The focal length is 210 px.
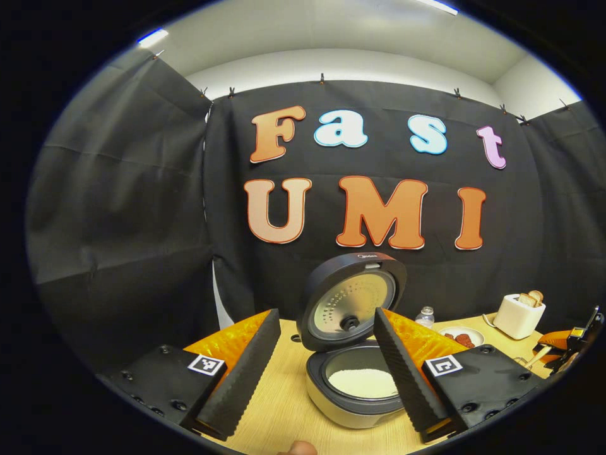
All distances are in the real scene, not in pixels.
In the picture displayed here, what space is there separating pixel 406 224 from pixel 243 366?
2.522ft

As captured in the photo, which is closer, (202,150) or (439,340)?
(439,340)

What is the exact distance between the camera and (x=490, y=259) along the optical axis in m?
0.61

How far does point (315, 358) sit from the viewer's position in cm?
33.2

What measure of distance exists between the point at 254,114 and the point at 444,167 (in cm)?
94.5

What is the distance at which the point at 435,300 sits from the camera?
67.9 cm

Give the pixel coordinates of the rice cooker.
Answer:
(355, 385)

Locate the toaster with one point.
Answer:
[517, 315]

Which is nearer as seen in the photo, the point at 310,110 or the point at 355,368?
the point at 355,368

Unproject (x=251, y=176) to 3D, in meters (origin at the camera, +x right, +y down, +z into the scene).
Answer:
(-0.236, -0.259, 0.867)

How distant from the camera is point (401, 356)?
0.244ft

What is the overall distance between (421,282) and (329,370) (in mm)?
587

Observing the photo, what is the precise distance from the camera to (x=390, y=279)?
344 millimetres

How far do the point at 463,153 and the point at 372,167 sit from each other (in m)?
0.45

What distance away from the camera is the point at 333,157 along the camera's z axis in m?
0.77

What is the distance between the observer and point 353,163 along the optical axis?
2.474 feet

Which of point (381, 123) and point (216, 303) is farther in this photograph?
point (216, 303)

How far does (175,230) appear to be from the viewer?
2.382 feet

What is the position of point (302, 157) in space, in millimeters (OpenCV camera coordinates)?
(-9, -333, 805)
